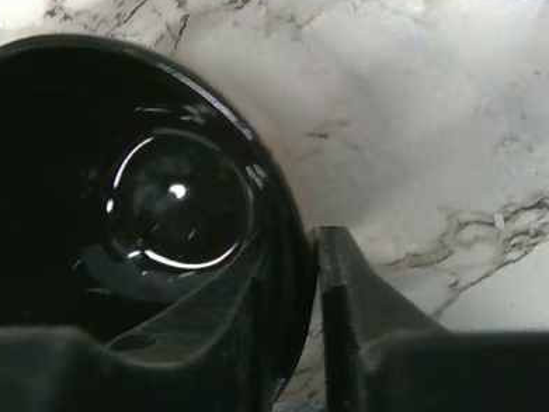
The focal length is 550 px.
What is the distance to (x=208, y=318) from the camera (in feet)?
0.29

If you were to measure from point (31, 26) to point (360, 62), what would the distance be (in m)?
0.12

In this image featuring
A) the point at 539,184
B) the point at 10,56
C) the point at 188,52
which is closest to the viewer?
the point at 10,56

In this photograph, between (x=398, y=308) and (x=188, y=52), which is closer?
(x=398, y=308)

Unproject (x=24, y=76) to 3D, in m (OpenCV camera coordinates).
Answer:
(-0.062, -0.032, 0.140)

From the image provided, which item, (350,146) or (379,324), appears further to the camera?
(350,146)

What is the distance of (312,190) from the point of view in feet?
0.60

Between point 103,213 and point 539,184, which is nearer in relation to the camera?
point 539,184

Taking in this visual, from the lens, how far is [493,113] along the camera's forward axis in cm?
15.7

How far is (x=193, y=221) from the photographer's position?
184mm

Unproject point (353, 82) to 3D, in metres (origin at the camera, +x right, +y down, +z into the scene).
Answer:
(0.024, -0.038, 0.167)

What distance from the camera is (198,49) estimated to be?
180mm

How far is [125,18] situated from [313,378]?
0.466 ft

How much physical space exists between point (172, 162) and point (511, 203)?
10.7cm

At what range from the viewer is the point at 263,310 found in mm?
100

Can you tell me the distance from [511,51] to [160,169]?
0.373 feet

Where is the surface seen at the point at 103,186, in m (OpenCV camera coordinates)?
(-0.055, -0.007, 0.185)

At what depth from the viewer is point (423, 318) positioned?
3.36 inches

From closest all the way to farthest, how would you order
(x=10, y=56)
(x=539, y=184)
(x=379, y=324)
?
1. (x=379, y=324)
2. (x=10, y=56)
3. (x=539, y=184)

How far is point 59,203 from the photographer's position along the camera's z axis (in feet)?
0.59

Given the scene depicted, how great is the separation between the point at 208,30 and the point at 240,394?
0.432 ft

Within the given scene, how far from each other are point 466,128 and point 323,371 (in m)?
0.10

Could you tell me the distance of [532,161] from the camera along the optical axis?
157mm
